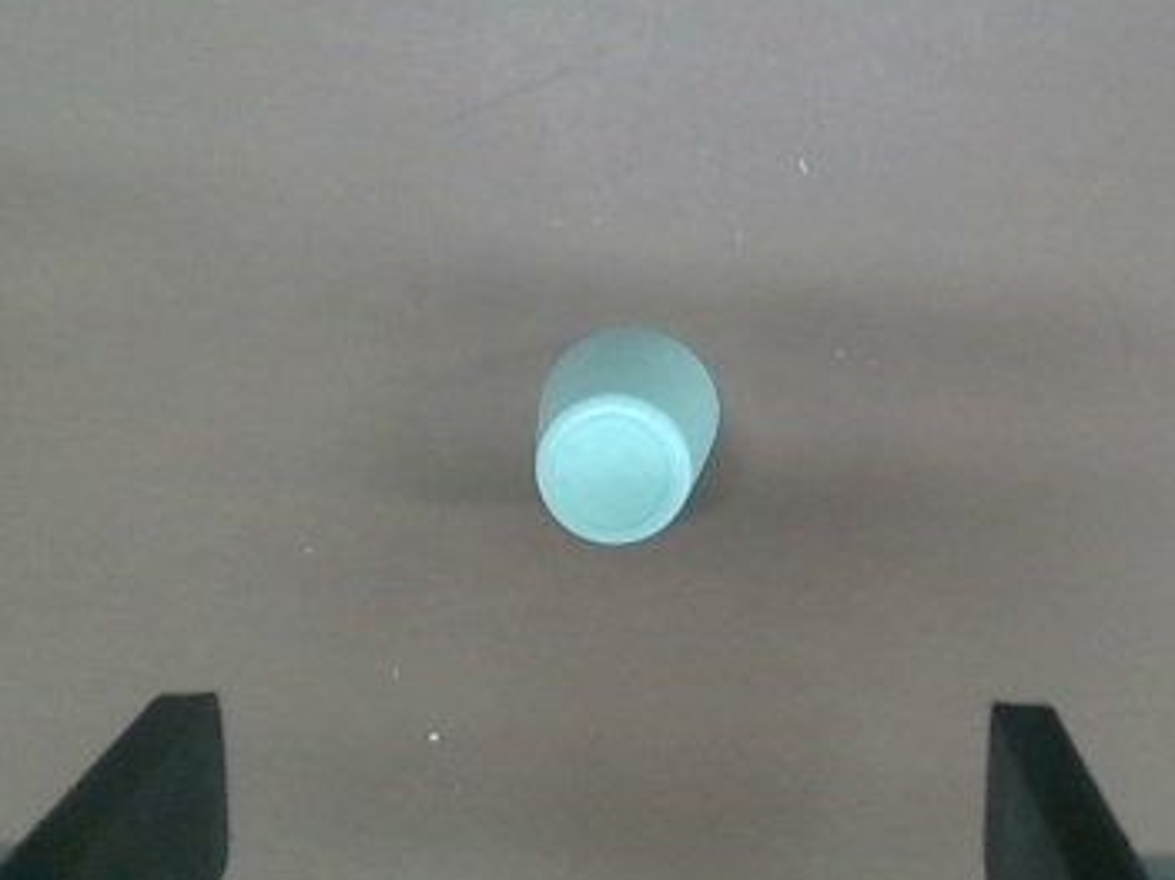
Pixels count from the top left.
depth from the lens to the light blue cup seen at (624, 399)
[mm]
468 mm
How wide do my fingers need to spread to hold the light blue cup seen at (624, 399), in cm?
6.8 cm
